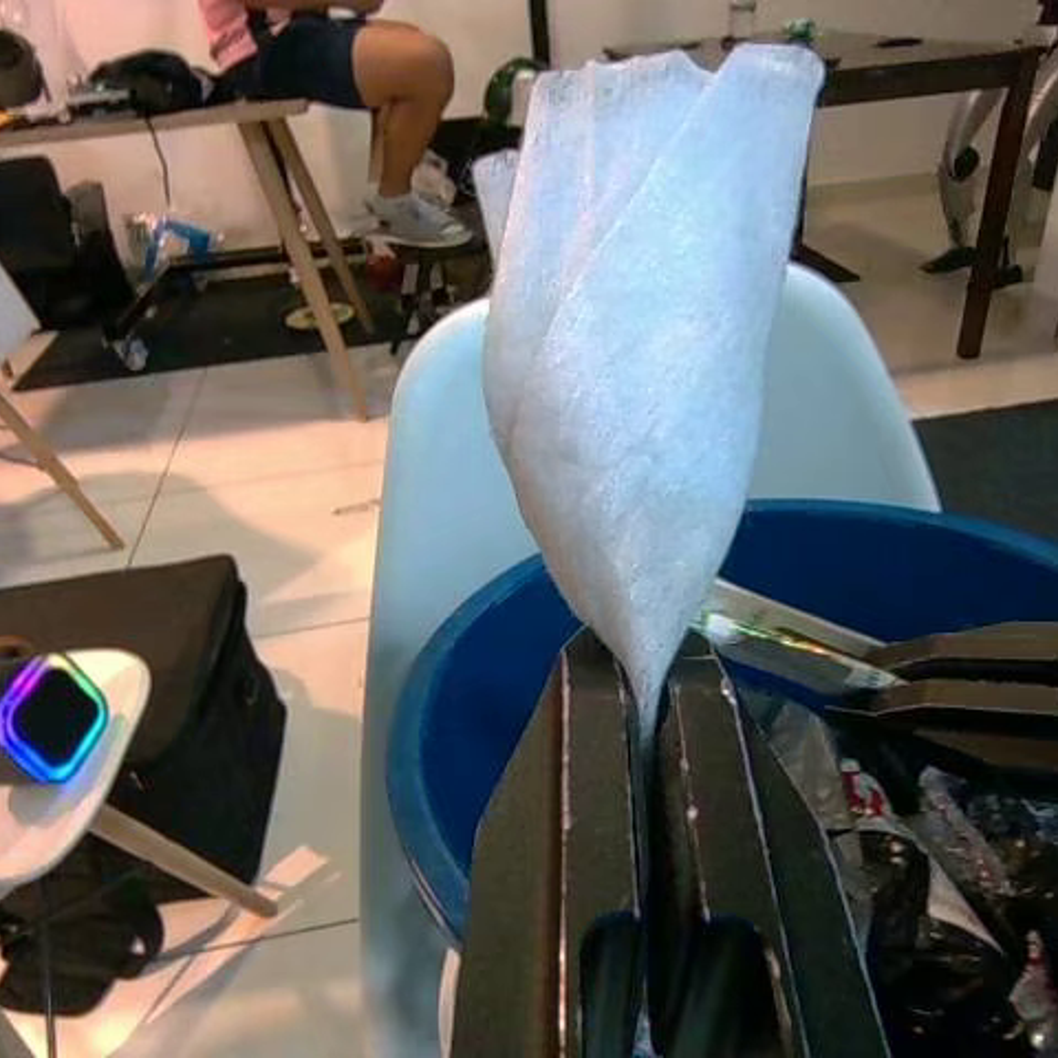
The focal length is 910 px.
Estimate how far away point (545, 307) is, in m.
0.092
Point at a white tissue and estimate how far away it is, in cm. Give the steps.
Position in the image: (651, 197)
Endpoints: (485, 348), (760, 397)
Size in the image = sqrt((760 - 485)^2 + (397 - 348)^2) = 279 px
Actual size: about 2.9 cm
Distance from the camera = focal length * actual size / size in the image = 910 * 2.9 / 279 = 9.5 cm
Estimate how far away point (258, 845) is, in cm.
106.8
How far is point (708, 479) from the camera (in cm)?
8.8
